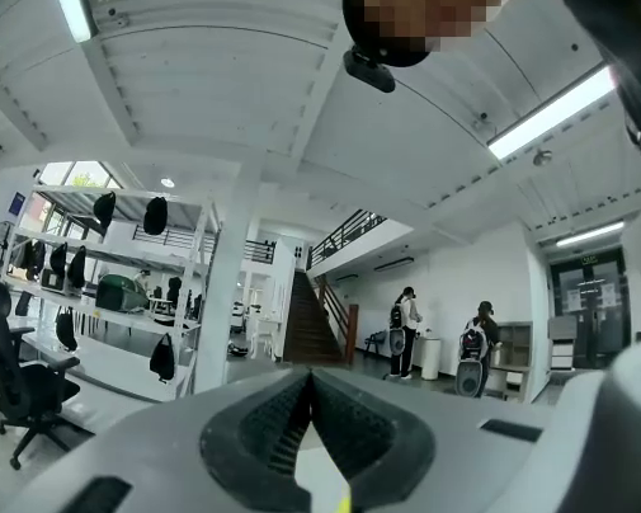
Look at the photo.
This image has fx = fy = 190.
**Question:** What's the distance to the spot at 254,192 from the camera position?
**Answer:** 176 centimeters.

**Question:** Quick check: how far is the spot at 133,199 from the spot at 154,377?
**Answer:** 130 centimeters.

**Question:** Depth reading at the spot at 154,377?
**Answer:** 90 centimeters.

